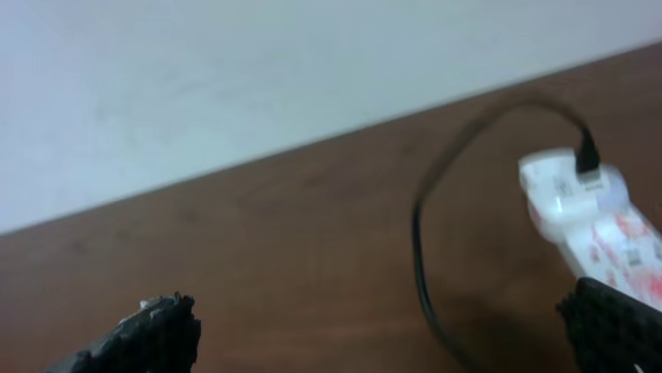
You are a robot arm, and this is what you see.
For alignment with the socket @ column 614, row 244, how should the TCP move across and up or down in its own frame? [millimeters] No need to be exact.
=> Right: 184 mm; down: 86 mm
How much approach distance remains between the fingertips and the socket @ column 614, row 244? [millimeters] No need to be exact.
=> 166 mm
